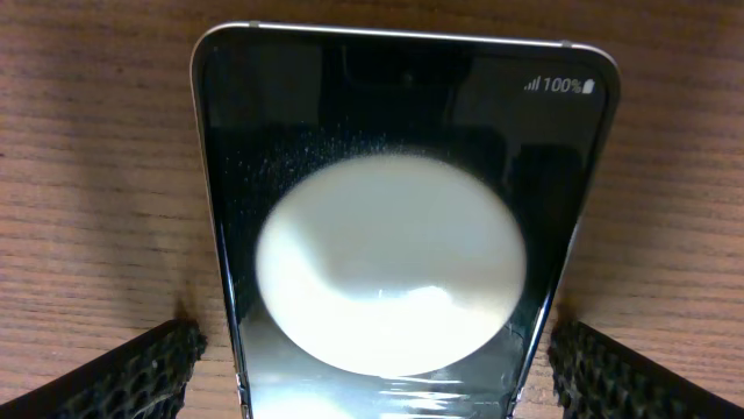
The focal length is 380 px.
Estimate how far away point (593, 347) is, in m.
0.08
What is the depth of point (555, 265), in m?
0.08
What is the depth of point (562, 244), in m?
0.08
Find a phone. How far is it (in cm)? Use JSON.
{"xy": [384, 151], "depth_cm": 6.8}
